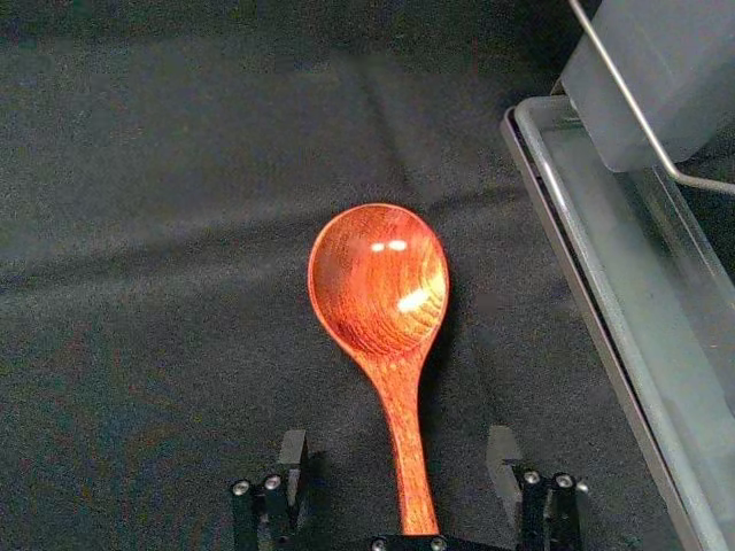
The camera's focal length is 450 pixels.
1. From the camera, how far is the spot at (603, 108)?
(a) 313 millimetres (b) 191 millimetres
b
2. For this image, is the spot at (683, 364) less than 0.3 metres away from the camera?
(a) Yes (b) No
a
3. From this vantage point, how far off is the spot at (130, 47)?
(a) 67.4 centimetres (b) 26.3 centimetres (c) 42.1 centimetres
b
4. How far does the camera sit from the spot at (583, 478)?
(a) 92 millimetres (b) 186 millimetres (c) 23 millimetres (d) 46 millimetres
b
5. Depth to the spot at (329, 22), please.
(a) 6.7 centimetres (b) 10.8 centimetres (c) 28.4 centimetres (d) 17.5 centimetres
c
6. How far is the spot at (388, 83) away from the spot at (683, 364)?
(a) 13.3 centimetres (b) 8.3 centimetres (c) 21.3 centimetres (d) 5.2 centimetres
c
